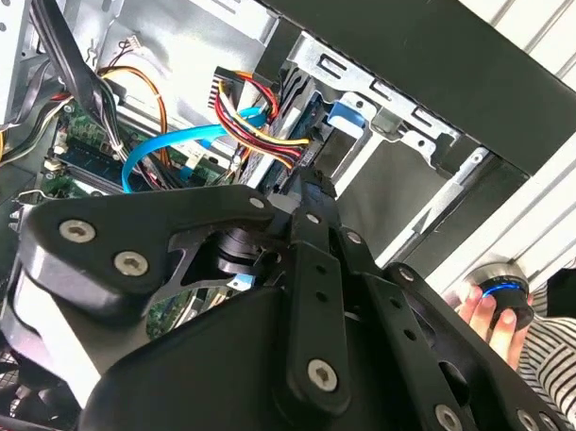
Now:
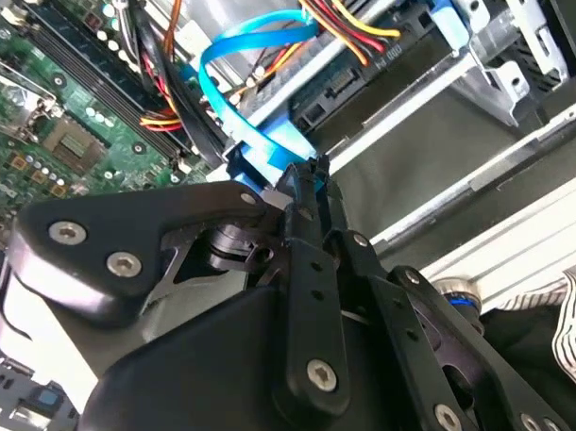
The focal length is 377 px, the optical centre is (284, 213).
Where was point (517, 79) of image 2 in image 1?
[422, 141]
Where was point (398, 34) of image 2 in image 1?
[307, 142]
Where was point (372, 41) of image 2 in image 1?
[291, 150]
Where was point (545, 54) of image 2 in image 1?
[428, 126]
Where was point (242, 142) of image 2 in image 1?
hidden
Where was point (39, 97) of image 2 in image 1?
hidden
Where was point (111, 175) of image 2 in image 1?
hidden
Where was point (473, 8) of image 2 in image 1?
[359, 107]
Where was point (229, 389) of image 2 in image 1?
on the gripper
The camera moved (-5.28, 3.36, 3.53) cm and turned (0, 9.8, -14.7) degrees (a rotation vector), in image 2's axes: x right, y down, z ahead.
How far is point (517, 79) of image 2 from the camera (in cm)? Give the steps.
In image 1: (422, 141)
Lens distortion: small
With the camera's turn undone = (422, 141) rotated by (0, -9.8, 14.7) degrees = (366, 172)
Parallax in x = 366 - 517 = -151 px
Pixels from centre = 366 - 284 = 82 px
Depth = (focal length * move right - pixels from centre * move ahead) / parallax = (377 * (-5.28) - 82 * 3.53) / (-151) = (-1990.56 - 289.46) / (-151) = -2280.02 / (-151) = 15.1 cm
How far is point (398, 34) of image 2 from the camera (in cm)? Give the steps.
In image 1: (307, 142)
Lens distortion: small
With the camera's turn undone = (307, 142) rotated by (0, -9.8, 14.7) degrees = (260, 142)
Parallax in x = 260 - 398 = -138 px
Pixels from centre = 260 - 284 = -24 px
Depth = (focal length * move right - pixels from centre * move ahead) / parallax = (377 * (-5.28) - (-24) * 3.53) / (-138) = (-1990.56 - (-84.72)) / (-138) = -1905.84 / (-138) = 13.8 cm
